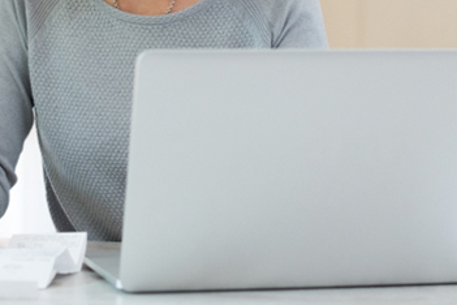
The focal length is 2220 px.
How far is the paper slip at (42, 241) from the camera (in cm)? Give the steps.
Edges: (8, 245), (86, 245)
Physical size ≈ 8.1 cm
Size in the image = 86 - 8 = 78 px
Depth = focal length · physical size / size in the image = 2220 · 8.1 / 78 = 230.5 cm
